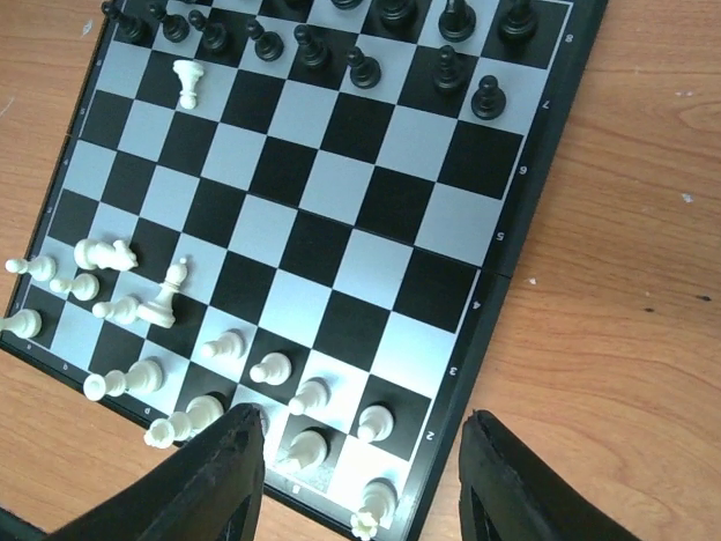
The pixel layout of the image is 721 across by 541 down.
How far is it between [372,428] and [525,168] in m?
0.137

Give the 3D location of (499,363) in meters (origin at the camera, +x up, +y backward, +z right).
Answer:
(-0.045, -0.217, 0.067)

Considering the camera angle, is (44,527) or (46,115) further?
(46,115)

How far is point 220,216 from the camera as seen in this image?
0.245 metres

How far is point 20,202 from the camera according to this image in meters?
0.309

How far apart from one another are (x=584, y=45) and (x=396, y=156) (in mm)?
97

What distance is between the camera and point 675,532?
19.2 centimetres

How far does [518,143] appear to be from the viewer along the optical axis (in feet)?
0.677

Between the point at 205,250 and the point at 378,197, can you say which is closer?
the point at 378,197

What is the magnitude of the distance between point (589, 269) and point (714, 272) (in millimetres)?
50

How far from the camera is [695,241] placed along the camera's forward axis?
19.8 cm

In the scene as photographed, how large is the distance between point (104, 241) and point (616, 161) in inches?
10.98

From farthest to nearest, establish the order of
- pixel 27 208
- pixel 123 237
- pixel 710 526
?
1. pixel 27 208
2. pixel 123 237
3. pixel 710 526

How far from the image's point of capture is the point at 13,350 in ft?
0.912

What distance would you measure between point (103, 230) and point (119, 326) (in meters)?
0.058

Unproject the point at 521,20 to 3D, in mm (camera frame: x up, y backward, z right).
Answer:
(112, -201, 72)

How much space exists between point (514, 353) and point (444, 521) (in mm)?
89

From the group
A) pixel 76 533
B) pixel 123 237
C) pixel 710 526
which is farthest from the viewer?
pixel 123 237

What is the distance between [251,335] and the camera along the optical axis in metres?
0.235

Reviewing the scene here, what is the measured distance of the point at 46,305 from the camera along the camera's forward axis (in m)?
0.274

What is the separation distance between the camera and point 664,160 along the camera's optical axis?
0.668 feet

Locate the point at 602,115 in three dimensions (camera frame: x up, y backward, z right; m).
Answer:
(0.074, -0.212, 0.115)

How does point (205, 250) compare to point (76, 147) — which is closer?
point (205, 250)
